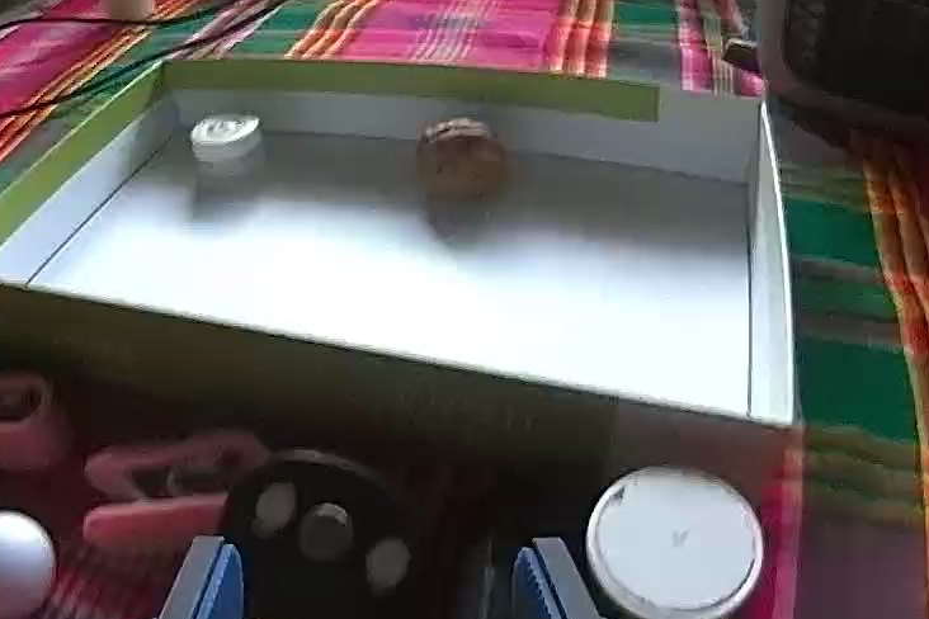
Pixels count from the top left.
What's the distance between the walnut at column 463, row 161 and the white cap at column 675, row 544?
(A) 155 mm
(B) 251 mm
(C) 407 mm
A

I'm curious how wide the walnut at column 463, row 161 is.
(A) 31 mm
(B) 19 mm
A

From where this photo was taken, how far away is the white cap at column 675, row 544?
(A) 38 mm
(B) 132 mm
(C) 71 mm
B

